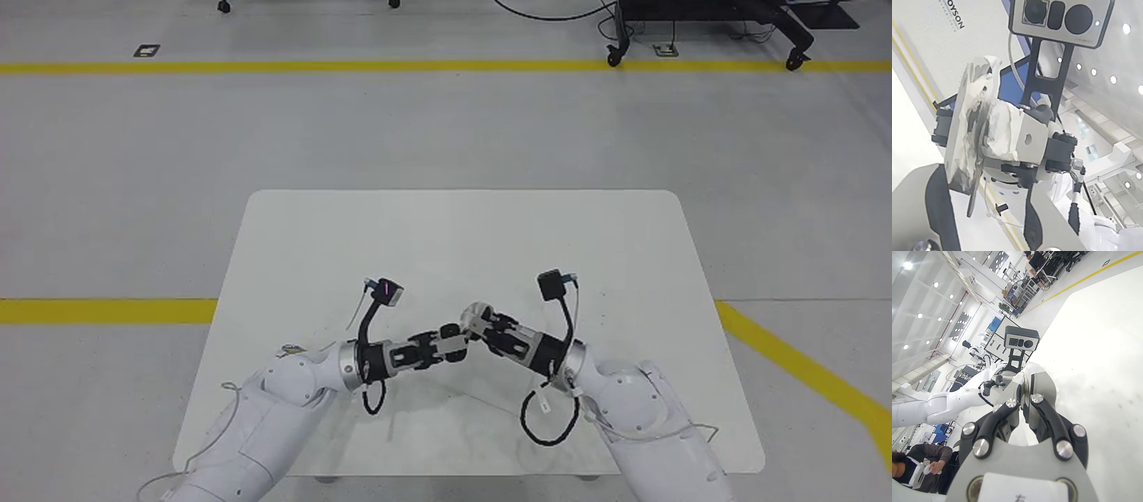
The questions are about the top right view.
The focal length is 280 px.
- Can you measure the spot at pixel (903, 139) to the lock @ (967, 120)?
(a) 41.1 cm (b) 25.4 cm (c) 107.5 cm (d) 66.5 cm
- a
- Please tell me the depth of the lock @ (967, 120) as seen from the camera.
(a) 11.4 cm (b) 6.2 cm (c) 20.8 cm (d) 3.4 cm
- a
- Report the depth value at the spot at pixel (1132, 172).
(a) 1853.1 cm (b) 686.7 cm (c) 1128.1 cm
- b
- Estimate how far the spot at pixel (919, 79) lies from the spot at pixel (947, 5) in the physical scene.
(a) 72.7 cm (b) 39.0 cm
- a
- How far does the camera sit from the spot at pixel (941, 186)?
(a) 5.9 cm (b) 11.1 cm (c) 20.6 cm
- b
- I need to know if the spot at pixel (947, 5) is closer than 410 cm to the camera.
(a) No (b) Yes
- b
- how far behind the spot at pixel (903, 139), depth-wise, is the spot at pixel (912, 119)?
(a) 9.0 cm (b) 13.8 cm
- a
